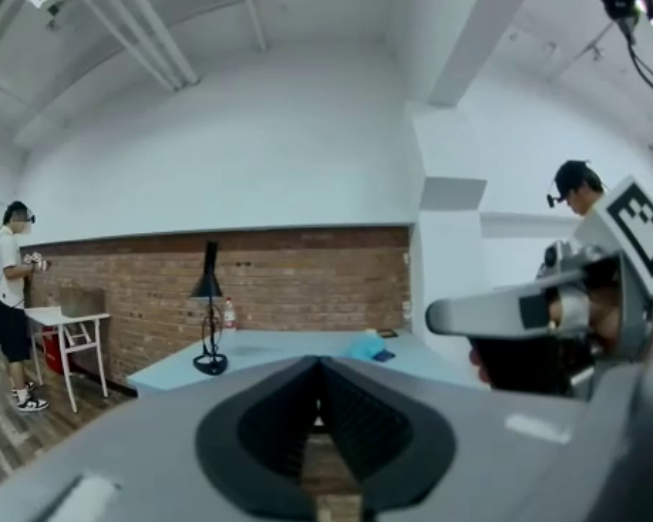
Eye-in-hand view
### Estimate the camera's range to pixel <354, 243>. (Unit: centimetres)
136.4 cm

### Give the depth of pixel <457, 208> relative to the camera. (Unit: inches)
46.2 in

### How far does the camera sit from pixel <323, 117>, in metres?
1.286 m

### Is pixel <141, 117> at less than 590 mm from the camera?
no

